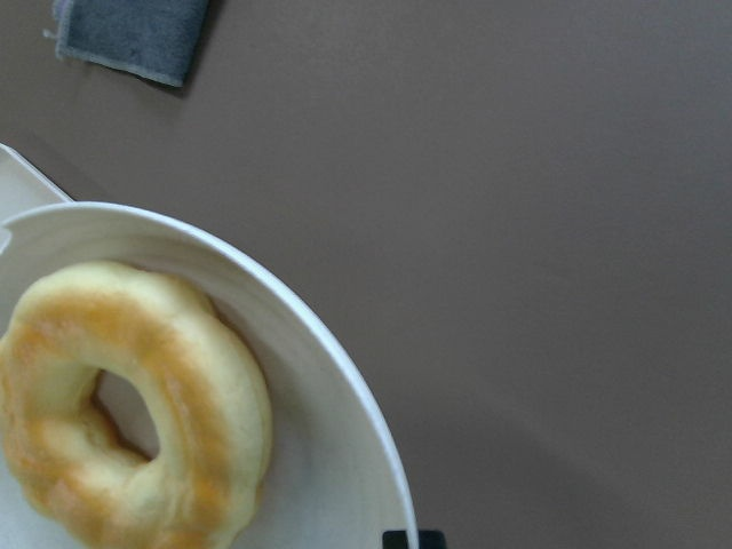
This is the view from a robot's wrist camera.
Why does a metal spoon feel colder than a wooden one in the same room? Metal conducts heat away from your hand faster than wood does.
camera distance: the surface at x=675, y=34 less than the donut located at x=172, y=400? no
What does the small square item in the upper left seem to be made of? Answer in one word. Fabric
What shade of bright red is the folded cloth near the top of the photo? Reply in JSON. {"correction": "The cloth is not bright red", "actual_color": "greyish blue"}
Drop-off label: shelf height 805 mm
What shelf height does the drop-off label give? 805 mm
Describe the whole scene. A golden-brown, ring-shaped piece of bread or pastry sits in a white dish at the lower left. A small greyish-blue cloth lies near the top left, and the rest of the view is mostly a plain, dark brownish-grey surface.
